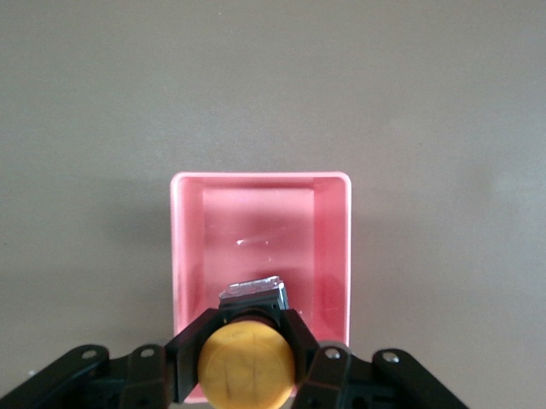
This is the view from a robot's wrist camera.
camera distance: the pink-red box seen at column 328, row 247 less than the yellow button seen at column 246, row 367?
No.

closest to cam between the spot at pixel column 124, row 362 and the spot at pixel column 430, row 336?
The spot at pixel column 124, row 362 is the nearer one.

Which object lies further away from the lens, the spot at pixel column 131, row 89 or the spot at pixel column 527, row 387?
Probably the spot at pixel column 527, row 387.

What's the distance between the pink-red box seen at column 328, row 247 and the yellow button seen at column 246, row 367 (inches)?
It comes to 5.2 inches.

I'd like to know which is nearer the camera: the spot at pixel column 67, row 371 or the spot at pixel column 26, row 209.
The spot at pixel column 67, row 371 is in front.

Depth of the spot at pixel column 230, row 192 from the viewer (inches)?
Around 10.5 inches.

